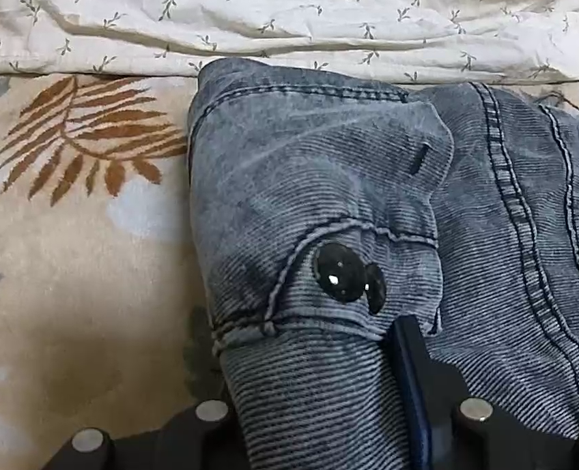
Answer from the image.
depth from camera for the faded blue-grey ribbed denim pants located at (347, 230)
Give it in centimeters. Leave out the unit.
10.2

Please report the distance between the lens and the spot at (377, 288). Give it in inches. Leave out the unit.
4.0

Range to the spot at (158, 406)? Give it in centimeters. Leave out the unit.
13.3

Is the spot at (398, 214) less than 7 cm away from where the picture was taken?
No

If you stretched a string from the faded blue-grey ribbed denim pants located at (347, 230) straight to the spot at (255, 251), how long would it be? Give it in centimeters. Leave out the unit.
2.3

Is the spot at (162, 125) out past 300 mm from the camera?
No

